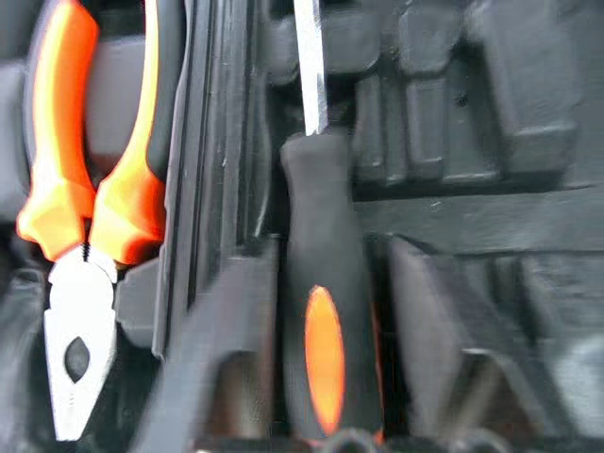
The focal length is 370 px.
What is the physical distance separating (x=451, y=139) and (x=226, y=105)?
6.3 cm

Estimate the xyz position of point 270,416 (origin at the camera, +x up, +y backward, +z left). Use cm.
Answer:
(-3.7, -7.3, 0.6)

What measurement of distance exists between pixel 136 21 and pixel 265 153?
75 mm

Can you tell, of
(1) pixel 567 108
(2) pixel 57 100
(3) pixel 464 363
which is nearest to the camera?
(3) pixel 464 363

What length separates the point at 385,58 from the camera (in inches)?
4.16

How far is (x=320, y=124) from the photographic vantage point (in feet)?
0.349

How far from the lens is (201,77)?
10.8 centimetres

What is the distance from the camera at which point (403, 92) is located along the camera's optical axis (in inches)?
4.12

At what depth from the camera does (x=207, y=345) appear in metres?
0.060

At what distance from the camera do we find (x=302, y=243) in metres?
0.094

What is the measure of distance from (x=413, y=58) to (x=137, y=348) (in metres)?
0.111

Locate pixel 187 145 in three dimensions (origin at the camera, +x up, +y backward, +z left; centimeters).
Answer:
(2.3, -10.4, 3.2)

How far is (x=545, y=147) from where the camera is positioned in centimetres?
9.2

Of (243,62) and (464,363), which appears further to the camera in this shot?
(243,62)

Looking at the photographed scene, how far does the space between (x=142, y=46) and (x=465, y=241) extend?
120 millimetres

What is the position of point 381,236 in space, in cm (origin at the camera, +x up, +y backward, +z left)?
(-0.2, -10.7, -2.3)

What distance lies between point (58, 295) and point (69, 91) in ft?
0.215

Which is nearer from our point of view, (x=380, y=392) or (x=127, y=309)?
(x=380, y=392)

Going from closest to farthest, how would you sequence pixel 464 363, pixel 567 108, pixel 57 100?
pixel 464 363
pixel 567 108
pixel 57 100

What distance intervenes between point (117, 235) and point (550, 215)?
0.121 meters

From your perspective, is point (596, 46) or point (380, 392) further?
point (596, 46)

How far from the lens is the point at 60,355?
0.104 meters

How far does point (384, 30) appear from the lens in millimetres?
107
